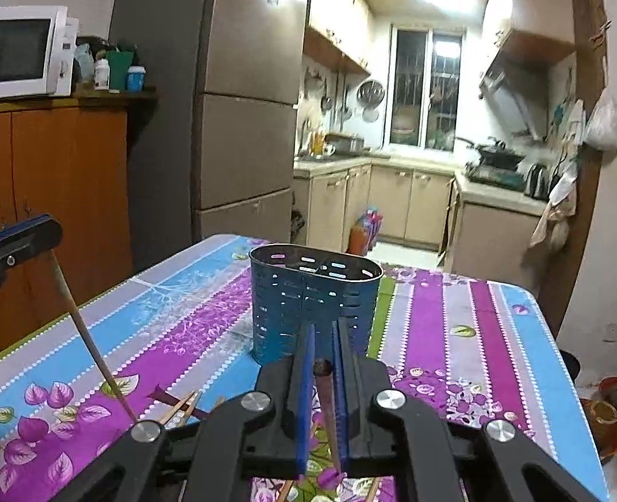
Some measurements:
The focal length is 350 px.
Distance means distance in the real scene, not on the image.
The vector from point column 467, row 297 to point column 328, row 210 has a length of 164.6 centimetres.
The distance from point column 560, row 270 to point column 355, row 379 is 170.1 centimetres.
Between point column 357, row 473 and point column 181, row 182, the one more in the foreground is point column 357, row 473.
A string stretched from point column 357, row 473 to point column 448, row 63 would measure 387.3 centimetres.
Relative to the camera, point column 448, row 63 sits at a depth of 307.2 centimetres.
